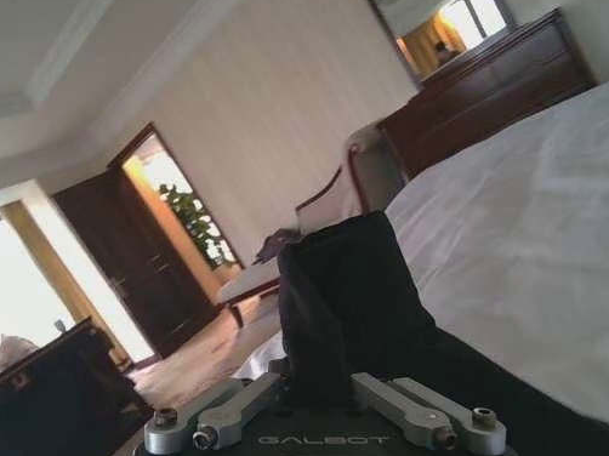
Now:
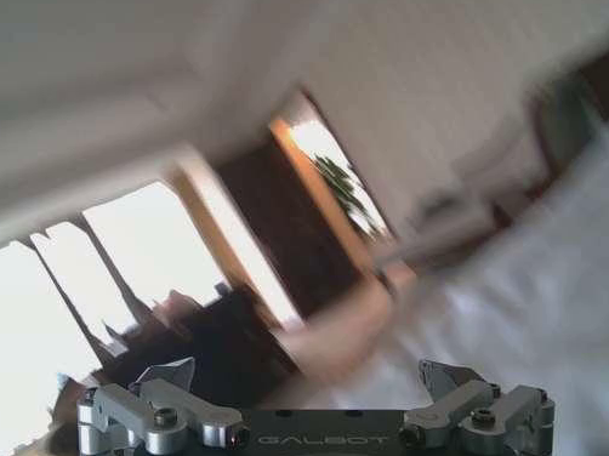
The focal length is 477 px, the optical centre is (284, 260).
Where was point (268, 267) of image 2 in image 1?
[119, 302]
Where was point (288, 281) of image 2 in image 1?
[141, 315]
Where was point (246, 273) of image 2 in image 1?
[94, 309]
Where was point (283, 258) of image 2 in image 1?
[135, 292]
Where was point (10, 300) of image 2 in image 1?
out of view
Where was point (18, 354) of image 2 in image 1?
out of view
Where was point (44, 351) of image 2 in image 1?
out of view
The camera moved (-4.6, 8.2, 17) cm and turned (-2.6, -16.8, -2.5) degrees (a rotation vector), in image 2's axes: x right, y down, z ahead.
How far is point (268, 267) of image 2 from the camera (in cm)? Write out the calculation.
In image 1: (119, 302)
Lens distortion: small
Corrected for the turn = (119, 302) rotated by (2.6, 16.8, 2.5) degrees = (264, 275)
Shift in y = 275 − 267 = 8 px, too small to triangulate
Depth by eye ≈ 478.1 cm
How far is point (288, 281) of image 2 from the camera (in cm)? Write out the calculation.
In image 1: (141, 315)
Lens distortion: small
Corrected for the turn = (141, 315) rotated by (2.6, 16.8, 2.5) degrees = (284, 288)
Shift in y = 288 − 281 = 7 px, too small to triangulate
Depth by eye ≈ 485.5 cm
